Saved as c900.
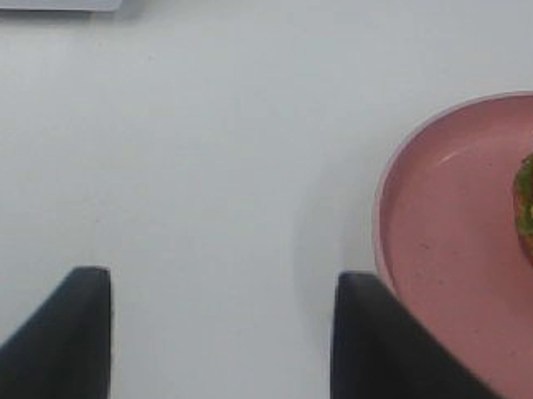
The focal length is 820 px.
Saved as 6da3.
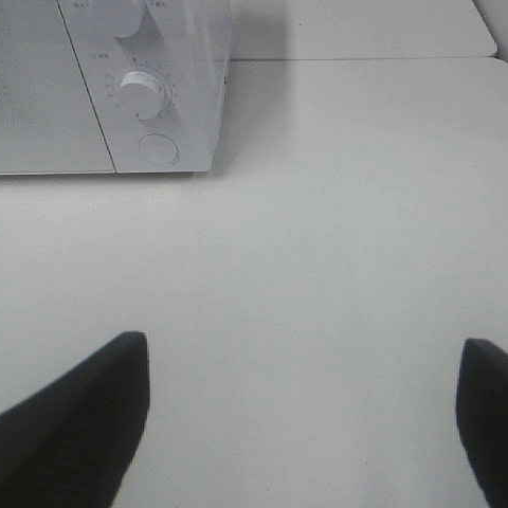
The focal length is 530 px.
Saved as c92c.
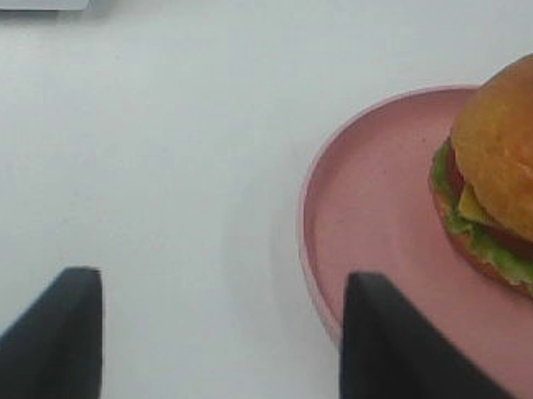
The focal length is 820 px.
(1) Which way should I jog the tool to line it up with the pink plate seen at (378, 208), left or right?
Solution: For alignment with the pink plate seen at (378, 208), the direction of travel is right.
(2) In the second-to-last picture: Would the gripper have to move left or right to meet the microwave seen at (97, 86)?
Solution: Compared with the jaws, the microwave seen at (97, 86) is off to the left.
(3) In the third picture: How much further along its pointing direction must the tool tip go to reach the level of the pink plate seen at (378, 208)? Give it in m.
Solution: Ignoring sideways offset, the pink plate seen at (378, 208) is ahead of the fingertips along the approach axis by 0.277 m.
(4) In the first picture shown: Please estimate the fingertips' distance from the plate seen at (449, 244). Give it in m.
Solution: The gap between the jaw tips and the plate seen at (449, 244) is about 0.317 m.
